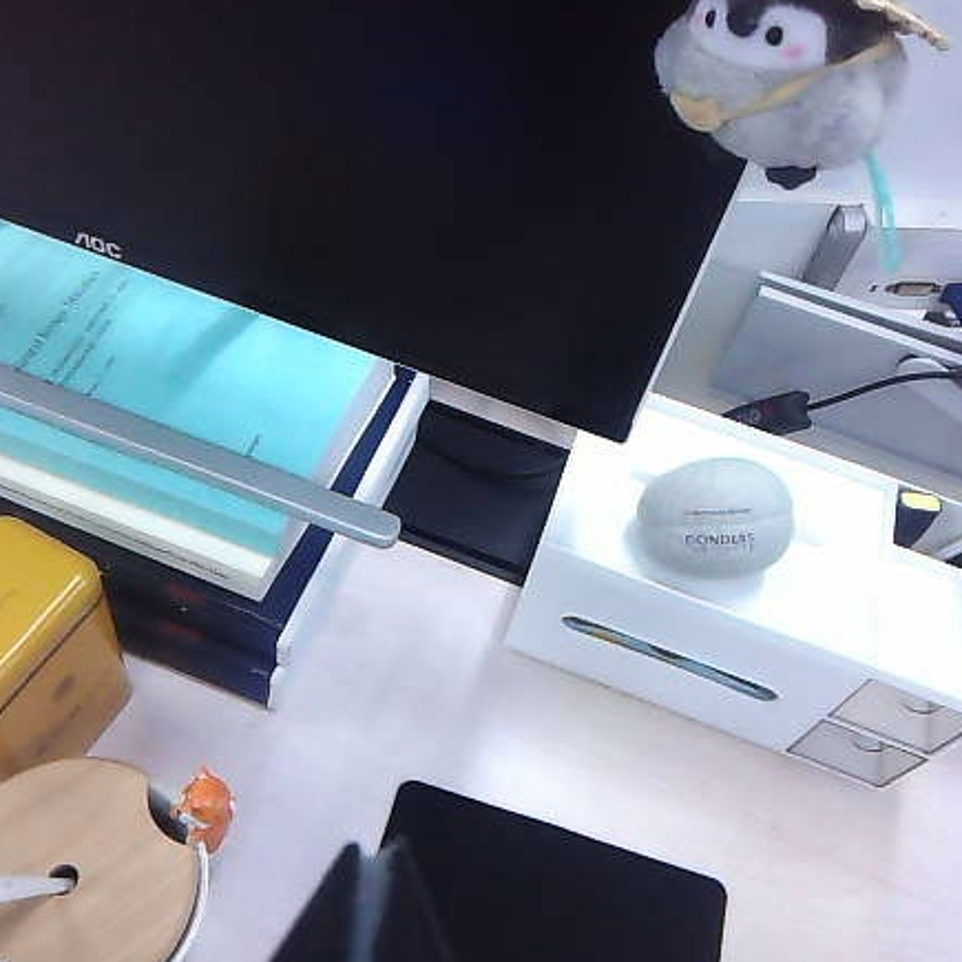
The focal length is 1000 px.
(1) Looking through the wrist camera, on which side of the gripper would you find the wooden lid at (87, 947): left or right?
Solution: Left
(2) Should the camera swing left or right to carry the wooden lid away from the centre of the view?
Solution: Right
